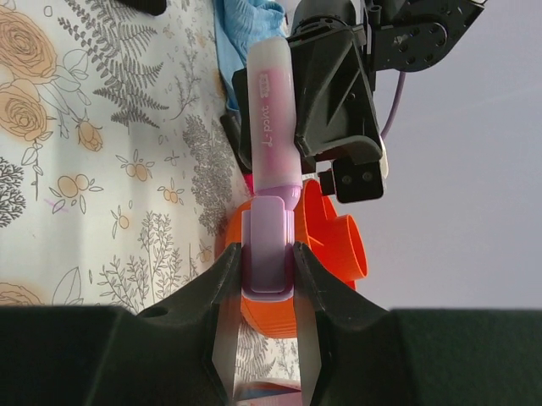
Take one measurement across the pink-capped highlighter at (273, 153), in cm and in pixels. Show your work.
True span ≈ 12.6 cm
Endpoints: (268, 301), (277, 37)
Span in pixels = √((277 - 268)² + (301 - 37)²) = 264 px
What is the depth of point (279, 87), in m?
0.158
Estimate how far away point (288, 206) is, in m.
0.153
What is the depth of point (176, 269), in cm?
25.5
